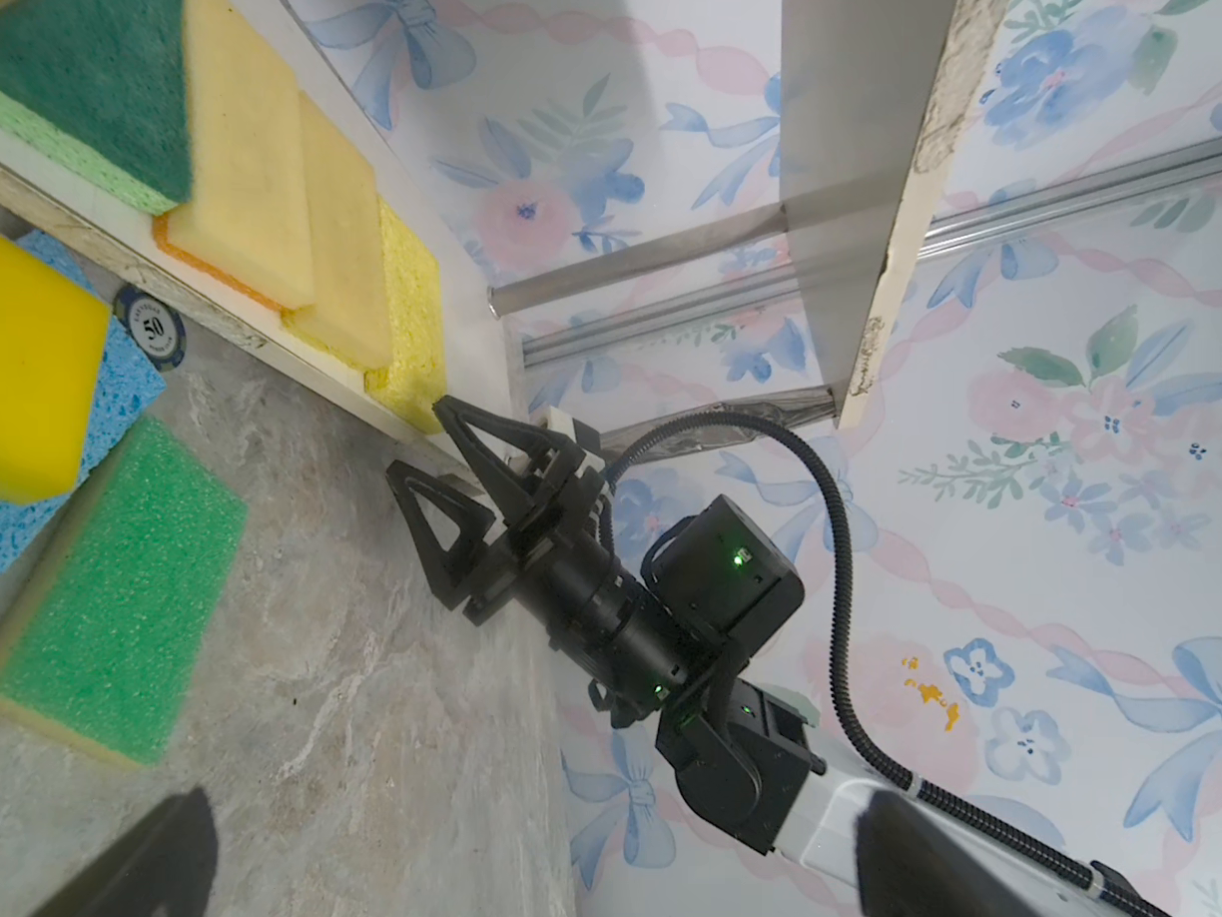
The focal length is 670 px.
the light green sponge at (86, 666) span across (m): 0.068
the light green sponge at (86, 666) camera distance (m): 0.240
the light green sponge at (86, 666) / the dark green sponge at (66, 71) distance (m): 0.185
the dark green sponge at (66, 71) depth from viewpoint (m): 0.203
